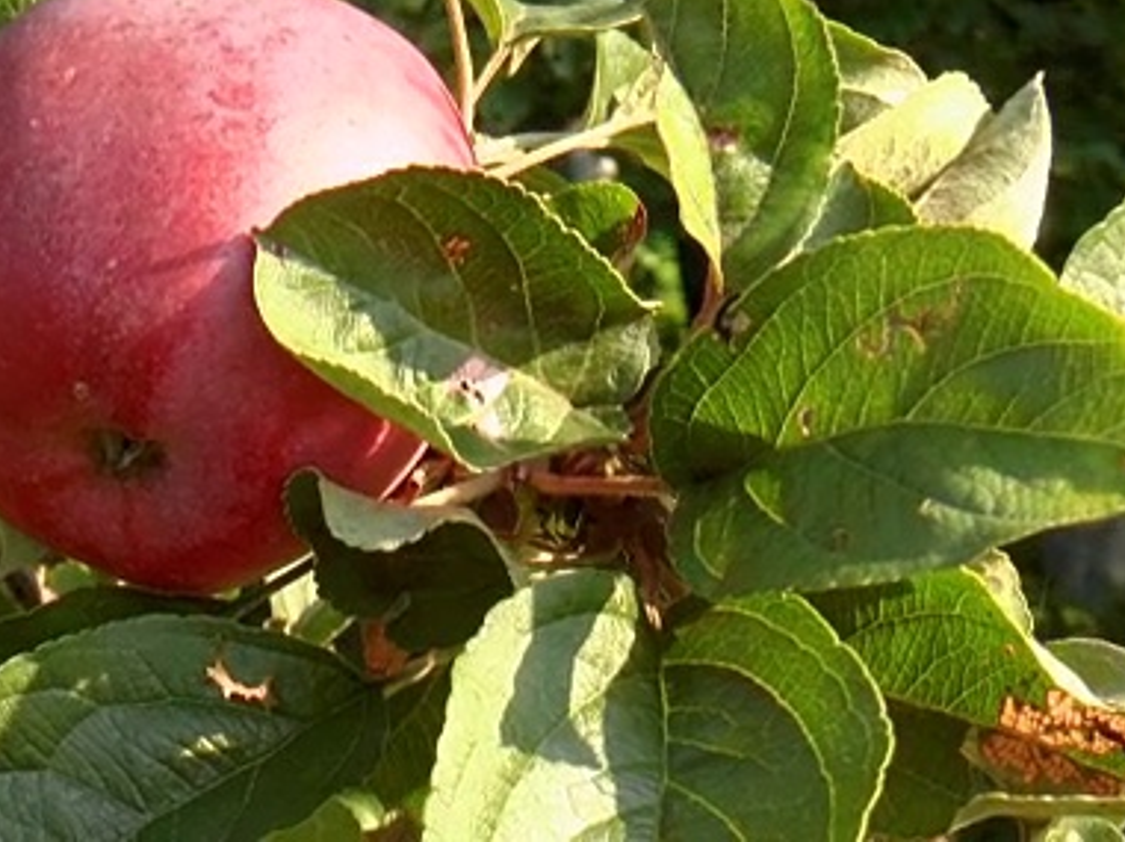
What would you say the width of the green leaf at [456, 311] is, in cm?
3.3 centimetres
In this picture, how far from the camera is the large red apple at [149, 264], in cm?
48.8 centimetres
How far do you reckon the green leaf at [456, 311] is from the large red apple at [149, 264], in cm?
4.1 centimetres
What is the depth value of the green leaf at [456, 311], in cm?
49.7 centimetres
